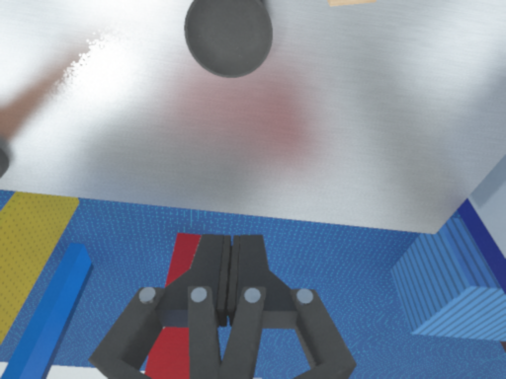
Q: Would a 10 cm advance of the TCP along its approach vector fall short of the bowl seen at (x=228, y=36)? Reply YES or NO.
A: YES
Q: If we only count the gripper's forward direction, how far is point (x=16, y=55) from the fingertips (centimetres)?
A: 28.3
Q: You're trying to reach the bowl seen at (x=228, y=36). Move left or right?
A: left
